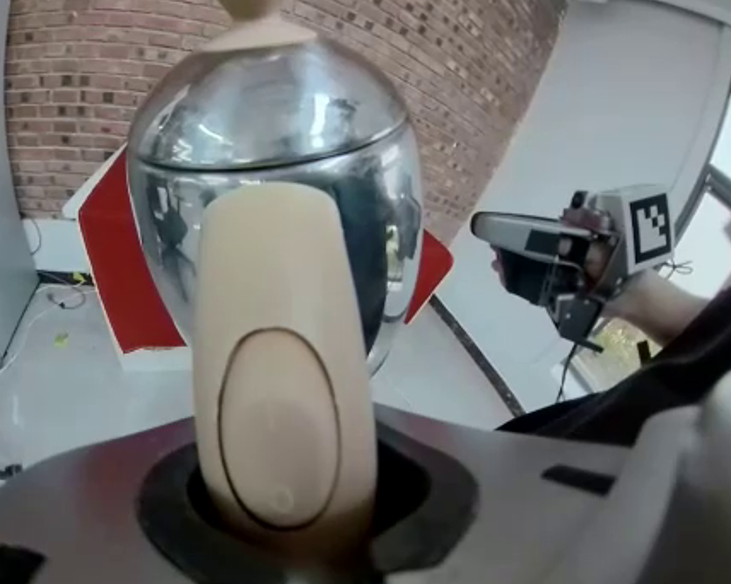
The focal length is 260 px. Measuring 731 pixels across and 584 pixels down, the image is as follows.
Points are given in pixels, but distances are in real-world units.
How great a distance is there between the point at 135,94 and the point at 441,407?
206.8 cm

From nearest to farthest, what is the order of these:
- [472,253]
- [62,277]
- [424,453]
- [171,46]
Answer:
[424,453]
[171,46]
[62,277]
[472,253]

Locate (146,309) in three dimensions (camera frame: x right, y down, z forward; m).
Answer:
(-0.581, 0.062, 0.532)

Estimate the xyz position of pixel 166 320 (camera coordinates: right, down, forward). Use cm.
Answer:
(-56.1, 9.4, 59.5)

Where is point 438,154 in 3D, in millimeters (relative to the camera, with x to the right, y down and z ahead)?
(458, -793, 1426)

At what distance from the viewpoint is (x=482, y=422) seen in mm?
1505

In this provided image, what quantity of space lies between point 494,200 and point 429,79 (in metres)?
1.039

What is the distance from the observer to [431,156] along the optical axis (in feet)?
4.633

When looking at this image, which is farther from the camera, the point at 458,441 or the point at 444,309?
the point at 444,309

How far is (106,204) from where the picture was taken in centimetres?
35.7

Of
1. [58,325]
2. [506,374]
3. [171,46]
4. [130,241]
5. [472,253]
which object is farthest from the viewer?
[472,253]

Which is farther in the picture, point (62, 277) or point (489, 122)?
point (489, 122)

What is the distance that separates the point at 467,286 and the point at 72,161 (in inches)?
96.25

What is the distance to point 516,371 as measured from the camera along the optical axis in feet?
5.588

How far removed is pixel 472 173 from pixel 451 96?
1.925 feet

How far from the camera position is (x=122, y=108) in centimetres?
52.6

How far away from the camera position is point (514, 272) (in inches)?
10.93

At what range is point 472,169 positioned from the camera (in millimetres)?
1651

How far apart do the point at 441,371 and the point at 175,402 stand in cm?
149.2

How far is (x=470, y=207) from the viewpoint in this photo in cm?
191.4

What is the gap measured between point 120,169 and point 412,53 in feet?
4.274

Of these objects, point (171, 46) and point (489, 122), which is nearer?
point (171, 46)

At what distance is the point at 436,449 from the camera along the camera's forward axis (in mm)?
73
